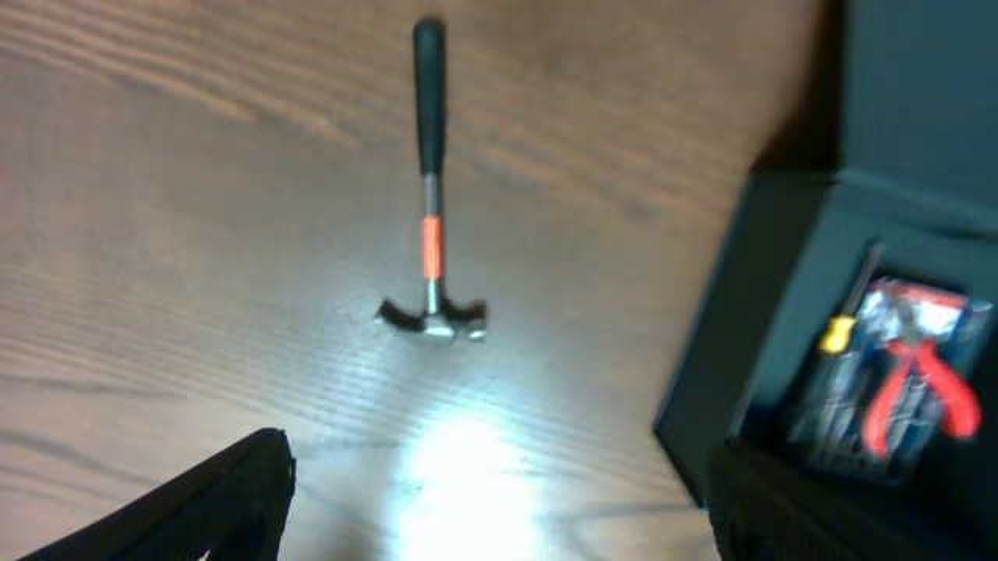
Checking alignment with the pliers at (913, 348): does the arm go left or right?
It's right for the pliers at (913, 348).
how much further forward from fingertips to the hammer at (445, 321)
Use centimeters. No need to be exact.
About 20 centimeters along the axis.
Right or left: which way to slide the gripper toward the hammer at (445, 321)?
I'm going with left.
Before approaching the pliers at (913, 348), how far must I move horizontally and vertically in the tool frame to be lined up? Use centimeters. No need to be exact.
It's 26 centimeters right and 10 centimeters down in the gripper's frame.
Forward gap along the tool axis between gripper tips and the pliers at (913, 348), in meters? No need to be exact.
0.19 meters ahead.
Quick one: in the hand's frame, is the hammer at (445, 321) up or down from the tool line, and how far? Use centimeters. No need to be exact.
You'd move 9 centimeters down.
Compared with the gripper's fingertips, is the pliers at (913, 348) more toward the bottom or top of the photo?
The pliers at (913, 348) is closer to the top edge than the gripper's fingertips.
